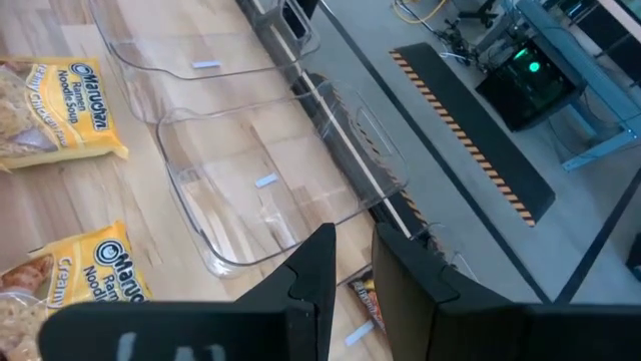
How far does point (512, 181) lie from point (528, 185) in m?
0.147

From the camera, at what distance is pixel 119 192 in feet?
1.167

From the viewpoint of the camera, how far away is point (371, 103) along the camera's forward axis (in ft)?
6.184

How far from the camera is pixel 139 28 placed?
47.1 centimetres

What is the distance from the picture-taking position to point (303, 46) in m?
0.489

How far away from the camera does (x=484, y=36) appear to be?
2.586m

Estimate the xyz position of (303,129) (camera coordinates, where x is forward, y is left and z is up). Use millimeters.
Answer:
(513, 41, 81)

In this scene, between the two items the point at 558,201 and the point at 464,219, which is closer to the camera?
the point at 464,219

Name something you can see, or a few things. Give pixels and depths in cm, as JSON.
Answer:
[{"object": "black-red packet", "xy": [363, 296], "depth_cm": 40.8}]

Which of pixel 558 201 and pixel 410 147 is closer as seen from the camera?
pixel 410 147

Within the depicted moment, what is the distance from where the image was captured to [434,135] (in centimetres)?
197.9

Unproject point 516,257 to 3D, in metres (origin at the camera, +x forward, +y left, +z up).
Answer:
(1.762, -1.022, -0.417)

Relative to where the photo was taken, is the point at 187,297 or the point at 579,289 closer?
the point at 187,297

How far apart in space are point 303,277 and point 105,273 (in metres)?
0.294

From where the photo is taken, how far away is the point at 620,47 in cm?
200.3

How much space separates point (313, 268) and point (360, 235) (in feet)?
1.305

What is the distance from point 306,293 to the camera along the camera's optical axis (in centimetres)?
6.1

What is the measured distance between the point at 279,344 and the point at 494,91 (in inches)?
107.15
